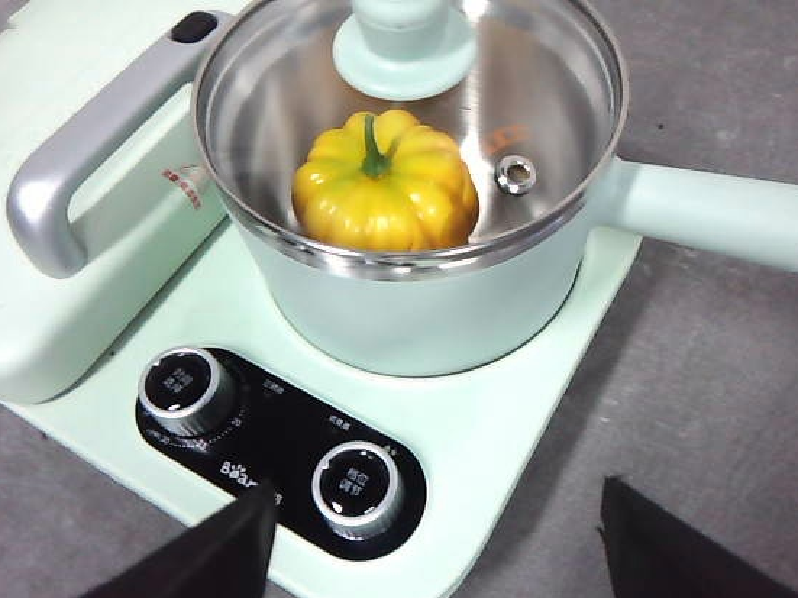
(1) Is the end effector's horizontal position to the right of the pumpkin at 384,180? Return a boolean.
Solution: True
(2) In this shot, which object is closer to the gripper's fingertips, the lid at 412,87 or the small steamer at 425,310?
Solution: small steamer
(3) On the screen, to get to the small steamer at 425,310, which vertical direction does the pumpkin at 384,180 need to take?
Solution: down
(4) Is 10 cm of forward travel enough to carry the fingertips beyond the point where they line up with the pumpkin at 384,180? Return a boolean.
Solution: False
